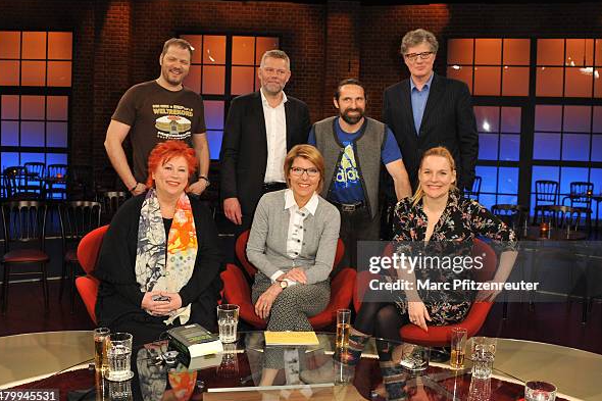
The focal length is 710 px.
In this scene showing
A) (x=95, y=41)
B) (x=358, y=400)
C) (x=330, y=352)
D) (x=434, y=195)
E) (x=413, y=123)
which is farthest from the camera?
(x=95, y=41)

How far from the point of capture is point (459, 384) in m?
2.59

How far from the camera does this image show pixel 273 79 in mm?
4365

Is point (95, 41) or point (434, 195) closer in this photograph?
point (434, 195)

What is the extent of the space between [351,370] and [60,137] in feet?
34.8

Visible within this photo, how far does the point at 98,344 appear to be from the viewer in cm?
254

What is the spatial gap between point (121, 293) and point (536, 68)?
953 cm

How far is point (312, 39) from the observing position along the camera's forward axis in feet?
38.2

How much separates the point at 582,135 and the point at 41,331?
9.17m

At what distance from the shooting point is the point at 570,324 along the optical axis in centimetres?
568

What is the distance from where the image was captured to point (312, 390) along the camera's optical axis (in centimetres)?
250

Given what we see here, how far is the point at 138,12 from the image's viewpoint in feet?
38.0

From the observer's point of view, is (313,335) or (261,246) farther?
(261,246)

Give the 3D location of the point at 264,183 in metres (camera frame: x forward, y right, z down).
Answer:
(4.46, -0.23, -0.11)

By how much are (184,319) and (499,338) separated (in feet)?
8.88

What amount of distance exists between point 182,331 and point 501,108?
31.8 ft

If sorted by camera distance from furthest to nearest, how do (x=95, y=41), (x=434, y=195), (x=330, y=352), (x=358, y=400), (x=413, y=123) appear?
(x=95, y=41)
(x=413, y=123)
(x=434, y=195)
(x=330, y=352)
(x=358, y=400)

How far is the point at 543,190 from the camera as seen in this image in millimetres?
11344

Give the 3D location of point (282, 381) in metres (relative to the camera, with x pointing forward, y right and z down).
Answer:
(2.57, -0.07, 0.66)

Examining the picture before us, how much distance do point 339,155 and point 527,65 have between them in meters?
8.15

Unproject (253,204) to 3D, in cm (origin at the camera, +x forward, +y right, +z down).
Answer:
(445, -30, 3)

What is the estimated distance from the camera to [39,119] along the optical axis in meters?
12.2

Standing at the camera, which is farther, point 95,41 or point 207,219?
point 95,41
